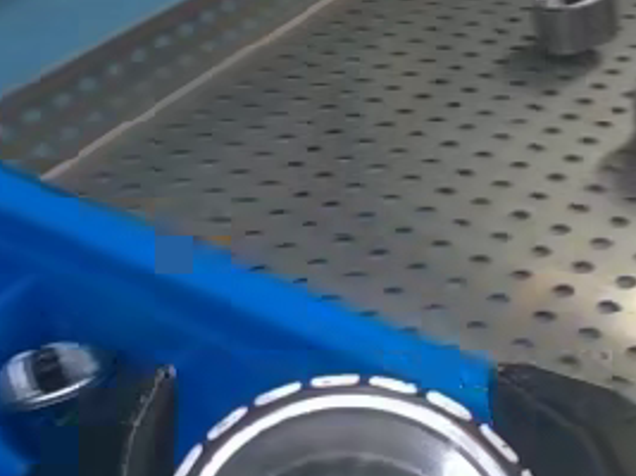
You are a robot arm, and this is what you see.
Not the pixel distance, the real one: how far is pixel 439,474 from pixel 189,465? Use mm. Around 24 millimeters.
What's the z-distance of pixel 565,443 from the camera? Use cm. Estimated at 8.8 centimeters.
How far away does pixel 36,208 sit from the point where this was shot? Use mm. 240 millimeters, roughly.
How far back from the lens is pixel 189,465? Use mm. That's 89 millimeters.
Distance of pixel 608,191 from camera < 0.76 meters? Yes.
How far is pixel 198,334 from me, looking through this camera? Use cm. Somewhere near 21.2 centimeters.
